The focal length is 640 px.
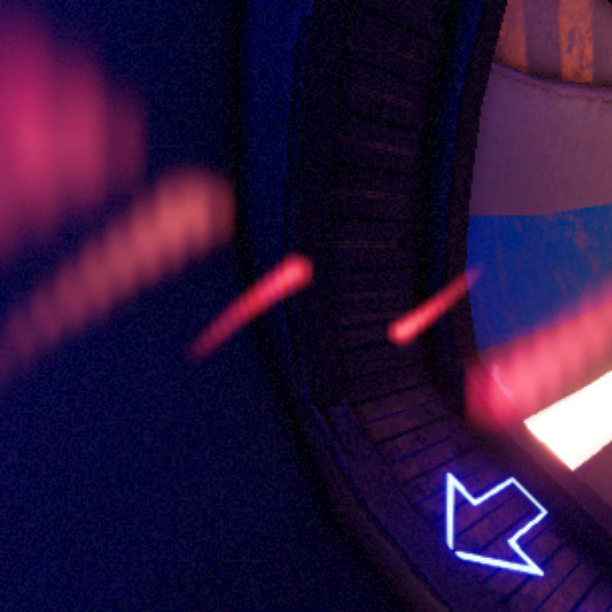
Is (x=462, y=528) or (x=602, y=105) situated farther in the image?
(x=602, y=105)

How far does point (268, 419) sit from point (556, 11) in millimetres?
6949

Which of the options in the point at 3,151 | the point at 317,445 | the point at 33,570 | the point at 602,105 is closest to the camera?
the point at 33,570

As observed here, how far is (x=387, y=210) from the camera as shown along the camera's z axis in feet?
18.8

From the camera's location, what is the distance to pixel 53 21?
3.72 metres

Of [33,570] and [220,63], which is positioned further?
[220,63]

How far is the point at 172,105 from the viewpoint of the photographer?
4327mm

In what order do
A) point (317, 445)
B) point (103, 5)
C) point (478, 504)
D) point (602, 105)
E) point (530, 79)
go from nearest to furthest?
point (103, 5) → point (317, 445) → point (478, 504) → point (530, 79) → point (602, 105)

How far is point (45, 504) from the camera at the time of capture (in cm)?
328

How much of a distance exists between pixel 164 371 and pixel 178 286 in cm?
59

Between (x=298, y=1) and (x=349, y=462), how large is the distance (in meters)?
3.10

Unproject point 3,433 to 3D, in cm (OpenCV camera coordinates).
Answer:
(-147, 63, 330)

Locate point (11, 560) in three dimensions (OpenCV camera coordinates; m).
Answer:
(-1.34, 1.17, 3.08)

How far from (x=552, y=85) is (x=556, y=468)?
5.22 meters

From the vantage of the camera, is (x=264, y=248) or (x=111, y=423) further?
(x=264, y=248)

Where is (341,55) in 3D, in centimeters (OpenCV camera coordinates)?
(27, -178, 456)

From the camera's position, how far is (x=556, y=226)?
897cm

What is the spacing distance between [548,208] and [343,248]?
4679 millimetres

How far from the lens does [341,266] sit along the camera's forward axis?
5.32 meters

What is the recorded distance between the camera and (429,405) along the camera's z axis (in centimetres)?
579

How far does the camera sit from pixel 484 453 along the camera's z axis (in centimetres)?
576

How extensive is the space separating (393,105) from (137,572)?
13.5 ft

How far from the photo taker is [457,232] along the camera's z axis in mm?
6157
